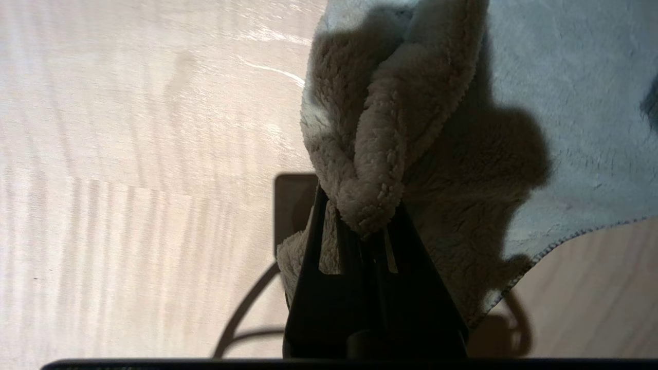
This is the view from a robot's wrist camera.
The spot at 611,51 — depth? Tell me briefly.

About 161mm.

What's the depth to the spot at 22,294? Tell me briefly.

Roughly 204mm.

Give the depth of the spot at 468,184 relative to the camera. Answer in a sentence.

Its depth is about 177mm.

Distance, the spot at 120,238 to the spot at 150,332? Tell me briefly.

Looks like 66mm.

